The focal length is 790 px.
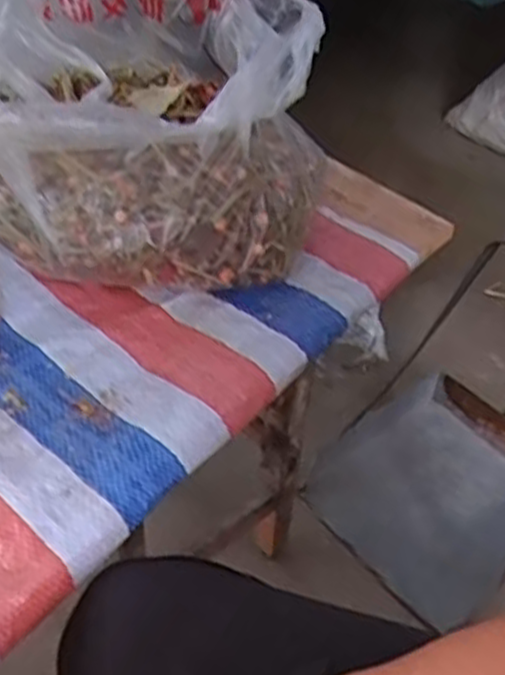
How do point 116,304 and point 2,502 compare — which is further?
point 116,304

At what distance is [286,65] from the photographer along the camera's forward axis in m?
0.64

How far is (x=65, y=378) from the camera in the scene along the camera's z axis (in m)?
0.62

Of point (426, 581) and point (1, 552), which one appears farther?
point (426, 581)

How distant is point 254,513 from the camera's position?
921 mm

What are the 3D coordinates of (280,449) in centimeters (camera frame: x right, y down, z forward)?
(3.1, 12.3, 89.1)

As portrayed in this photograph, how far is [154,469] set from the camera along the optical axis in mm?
548

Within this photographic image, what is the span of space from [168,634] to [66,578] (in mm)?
76

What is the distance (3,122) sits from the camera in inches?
23.33

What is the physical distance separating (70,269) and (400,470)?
63.5cm

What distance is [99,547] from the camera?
1.691 ft

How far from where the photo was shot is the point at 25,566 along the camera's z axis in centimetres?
49.9

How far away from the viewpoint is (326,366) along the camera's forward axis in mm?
1266

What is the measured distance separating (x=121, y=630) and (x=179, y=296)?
287 millimetres

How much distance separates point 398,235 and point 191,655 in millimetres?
453

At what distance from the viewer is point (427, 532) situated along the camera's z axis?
42.56 inches

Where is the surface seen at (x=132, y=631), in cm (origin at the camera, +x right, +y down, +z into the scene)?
(-7.1, 17.3, 48.2)

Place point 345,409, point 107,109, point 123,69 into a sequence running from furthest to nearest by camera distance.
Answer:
point 345,409, point 123,69, point 107,109

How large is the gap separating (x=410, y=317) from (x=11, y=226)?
933mm

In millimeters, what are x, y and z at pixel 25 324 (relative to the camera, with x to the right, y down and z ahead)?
(-188, -11, 654)

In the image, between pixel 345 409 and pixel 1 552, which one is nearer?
pixel 1 552

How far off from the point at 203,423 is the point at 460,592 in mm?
600

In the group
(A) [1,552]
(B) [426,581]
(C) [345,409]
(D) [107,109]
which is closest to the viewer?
(A) [1,552]
